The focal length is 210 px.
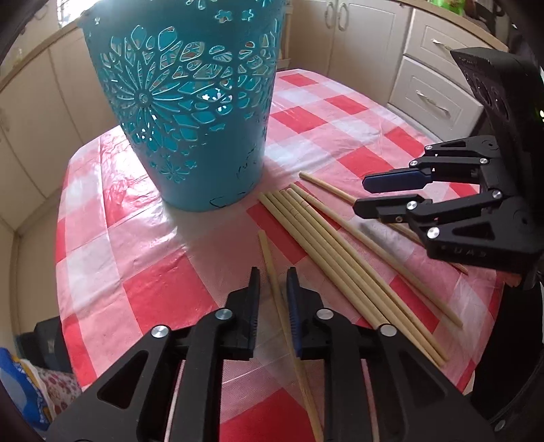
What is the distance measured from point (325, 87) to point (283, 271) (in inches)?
13.53

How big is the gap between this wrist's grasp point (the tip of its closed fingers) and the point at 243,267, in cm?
1.8

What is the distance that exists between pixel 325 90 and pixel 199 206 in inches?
12.19

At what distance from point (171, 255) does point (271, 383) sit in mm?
106

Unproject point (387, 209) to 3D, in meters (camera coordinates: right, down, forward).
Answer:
(0.080, -0.008, 0.127)

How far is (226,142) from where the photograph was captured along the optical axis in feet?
0.37

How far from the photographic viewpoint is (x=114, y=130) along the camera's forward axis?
0.23 metres

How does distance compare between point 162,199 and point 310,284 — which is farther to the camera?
point 162,199

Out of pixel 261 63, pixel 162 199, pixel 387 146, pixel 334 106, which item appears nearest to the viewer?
pixel 261 63

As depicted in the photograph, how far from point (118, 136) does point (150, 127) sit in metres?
0.22

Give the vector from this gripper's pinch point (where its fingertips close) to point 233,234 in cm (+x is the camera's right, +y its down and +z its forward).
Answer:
(-2.7, -2.5, 1.8)

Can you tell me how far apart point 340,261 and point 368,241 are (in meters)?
0.03

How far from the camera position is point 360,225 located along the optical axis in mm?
157

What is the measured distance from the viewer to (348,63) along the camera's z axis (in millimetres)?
653

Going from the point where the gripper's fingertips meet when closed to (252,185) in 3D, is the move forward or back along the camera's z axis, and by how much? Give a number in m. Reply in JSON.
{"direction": "forward", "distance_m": 0.037}

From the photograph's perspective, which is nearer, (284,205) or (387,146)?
(284,205)

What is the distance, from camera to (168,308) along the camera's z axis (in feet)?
0.37

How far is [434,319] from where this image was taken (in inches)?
4.26

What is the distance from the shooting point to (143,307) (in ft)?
0.36

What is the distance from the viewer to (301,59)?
823 millimetres

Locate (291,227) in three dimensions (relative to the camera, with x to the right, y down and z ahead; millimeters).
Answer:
(15, 5, 152)

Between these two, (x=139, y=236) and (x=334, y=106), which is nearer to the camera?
(x=139, y=236)

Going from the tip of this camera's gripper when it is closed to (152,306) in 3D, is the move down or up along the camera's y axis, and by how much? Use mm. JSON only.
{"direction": "down", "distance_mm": 21}

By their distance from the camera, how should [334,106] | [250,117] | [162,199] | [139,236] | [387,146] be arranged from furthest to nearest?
[334,106]
[387,146]
[162,199]
[139,236]
[250,117]

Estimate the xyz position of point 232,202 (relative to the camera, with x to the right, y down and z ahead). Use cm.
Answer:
(-3.0, -1.4, 16.2)

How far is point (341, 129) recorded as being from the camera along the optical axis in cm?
23.7

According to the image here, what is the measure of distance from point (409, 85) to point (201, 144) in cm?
81.0
